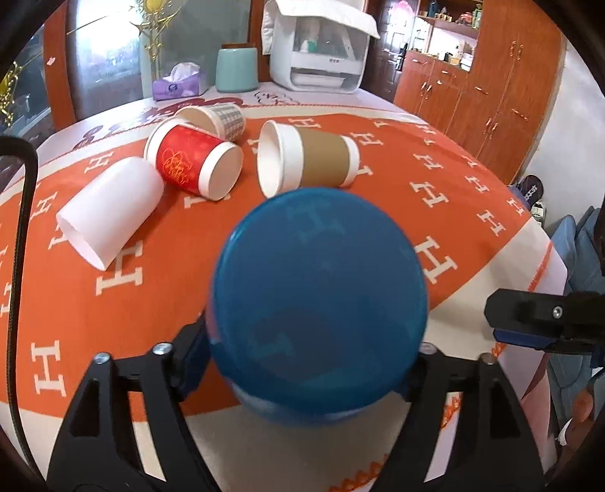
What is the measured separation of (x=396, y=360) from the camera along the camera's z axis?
0.06 m

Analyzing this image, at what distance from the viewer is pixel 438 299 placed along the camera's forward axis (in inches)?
6.44

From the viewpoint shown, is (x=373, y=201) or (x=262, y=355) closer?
(x=262, y=355)

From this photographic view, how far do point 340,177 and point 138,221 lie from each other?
0.19 meters

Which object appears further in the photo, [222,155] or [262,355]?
[222,155]

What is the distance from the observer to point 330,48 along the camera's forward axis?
0.49 m

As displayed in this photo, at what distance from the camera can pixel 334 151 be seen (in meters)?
0.20

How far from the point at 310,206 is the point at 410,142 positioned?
427mm

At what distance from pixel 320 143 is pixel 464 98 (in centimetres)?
212.0

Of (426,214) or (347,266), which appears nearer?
(347,266)

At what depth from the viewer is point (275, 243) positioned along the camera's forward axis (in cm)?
6.1

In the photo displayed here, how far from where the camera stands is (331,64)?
503mm

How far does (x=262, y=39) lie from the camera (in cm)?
51.2

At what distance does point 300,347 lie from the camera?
5.5 centimetres

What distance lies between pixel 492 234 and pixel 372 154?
0.697 feet

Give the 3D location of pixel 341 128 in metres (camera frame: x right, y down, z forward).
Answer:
(0.079, -0.194, 0.375)

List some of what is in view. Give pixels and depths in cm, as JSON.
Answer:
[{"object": "orange H-patterned tablecloth", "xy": [435, 159], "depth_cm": 35.8}, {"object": "teal canister", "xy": [236, 68], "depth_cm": 45.6}, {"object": "translucent blue plastic cup", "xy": [318, 303], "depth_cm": 5.9}]

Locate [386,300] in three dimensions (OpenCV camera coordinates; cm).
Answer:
(2.6, 1.8, 6.2)
